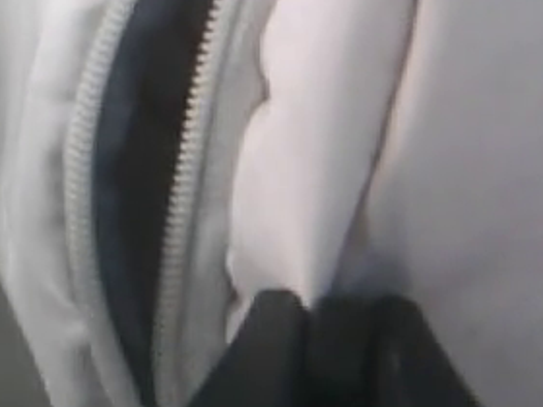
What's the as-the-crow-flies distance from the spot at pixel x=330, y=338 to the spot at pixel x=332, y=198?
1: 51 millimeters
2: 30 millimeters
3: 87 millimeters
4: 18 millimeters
4
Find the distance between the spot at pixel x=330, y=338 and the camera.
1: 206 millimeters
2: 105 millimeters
2
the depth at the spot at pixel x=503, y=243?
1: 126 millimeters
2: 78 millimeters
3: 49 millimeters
1
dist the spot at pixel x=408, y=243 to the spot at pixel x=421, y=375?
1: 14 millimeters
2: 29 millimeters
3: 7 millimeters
2
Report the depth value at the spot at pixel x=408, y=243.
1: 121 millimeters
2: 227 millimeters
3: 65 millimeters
1
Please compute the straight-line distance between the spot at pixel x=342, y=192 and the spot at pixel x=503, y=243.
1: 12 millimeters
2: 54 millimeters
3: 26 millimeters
3
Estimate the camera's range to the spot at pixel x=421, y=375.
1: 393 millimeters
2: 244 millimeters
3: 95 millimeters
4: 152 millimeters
3
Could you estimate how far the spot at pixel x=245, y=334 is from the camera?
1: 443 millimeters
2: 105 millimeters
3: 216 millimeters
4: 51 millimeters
2
